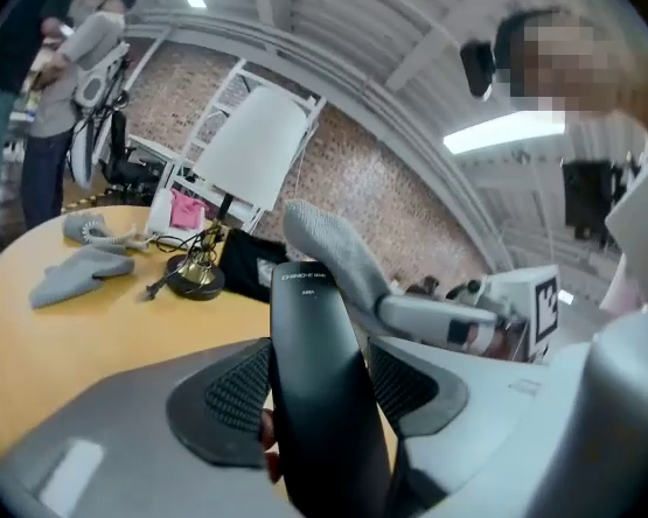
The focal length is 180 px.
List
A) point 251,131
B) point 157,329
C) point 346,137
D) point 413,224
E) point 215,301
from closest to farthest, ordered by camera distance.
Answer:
point 157,329, point 251,131, point 215,301, point 346,137, point 413,224

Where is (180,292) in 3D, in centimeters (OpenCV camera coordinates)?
(-25.8, 6.1, 25.9)

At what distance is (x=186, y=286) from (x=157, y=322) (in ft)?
0.29

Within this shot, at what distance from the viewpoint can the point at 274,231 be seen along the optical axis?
7.443ft

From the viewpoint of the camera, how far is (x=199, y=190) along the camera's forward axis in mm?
1438

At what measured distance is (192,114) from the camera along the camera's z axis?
1.56 m

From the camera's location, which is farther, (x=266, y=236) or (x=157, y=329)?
(x=266, y=236)

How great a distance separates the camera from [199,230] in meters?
0.42

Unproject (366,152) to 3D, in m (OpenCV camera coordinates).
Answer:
(0.580, -1.439, 2.131)

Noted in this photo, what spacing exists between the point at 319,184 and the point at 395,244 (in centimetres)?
145.9

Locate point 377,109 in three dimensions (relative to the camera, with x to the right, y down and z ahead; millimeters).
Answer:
(669, -1801, 1693)

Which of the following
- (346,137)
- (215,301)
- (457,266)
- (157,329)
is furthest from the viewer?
(457,266)

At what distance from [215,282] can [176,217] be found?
0.22 metres

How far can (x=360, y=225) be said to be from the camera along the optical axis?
2452mm

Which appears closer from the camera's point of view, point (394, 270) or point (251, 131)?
point (251, 131)

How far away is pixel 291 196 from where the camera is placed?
7.116 ft

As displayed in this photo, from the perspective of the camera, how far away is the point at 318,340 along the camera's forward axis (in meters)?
0.09

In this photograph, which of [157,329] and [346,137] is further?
[346,137]

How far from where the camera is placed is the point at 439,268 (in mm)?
3003

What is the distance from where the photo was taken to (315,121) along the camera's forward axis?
1.86 metres

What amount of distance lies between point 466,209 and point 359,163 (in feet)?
6.45

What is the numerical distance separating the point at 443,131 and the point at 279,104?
266.2 cm

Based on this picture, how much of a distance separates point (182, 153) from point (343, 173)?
1.88 metres
